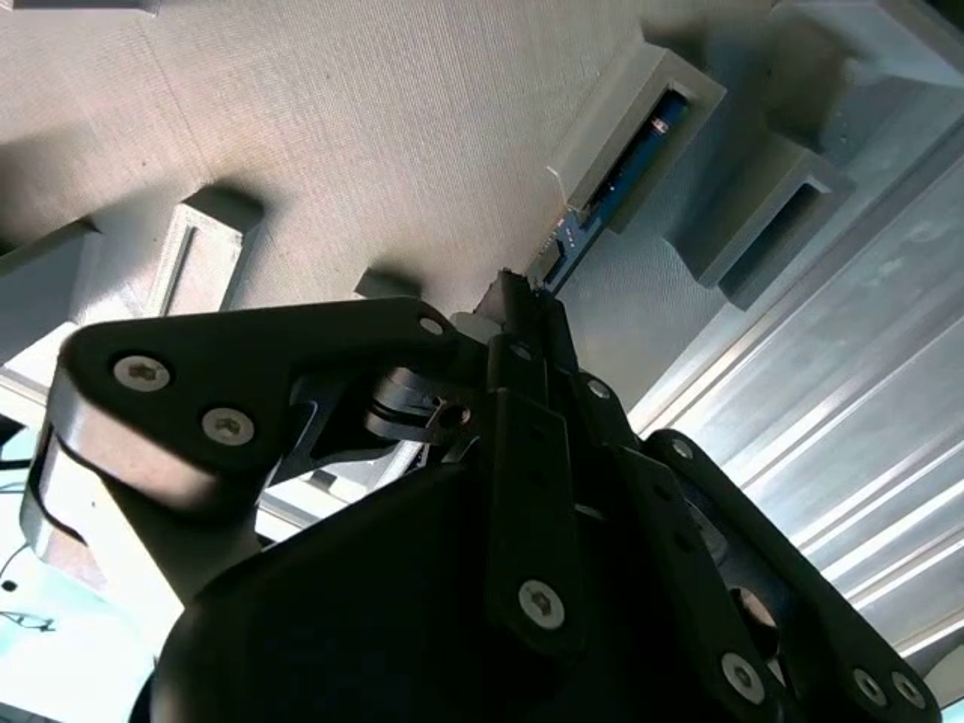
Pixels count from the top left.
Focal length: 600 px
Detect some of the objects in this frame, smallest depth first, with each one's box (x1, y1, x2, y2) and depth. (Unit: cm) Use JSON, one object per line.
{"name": "gray plastic block", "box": [548, 30, 726, 221], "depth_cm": 12.2}
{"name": "gray plastic block", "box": [673, 133, 854, 309], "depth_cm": 12.4}
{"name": "gray plastic block", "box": [145, 188, 264, 316], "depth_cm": 14.9}
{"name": "gray plastic block", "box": [0, 221, 99, 365], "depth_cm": 15.1}
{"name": "gray plastic block", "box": [354, 267, 422, 300], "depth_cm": 16.2}

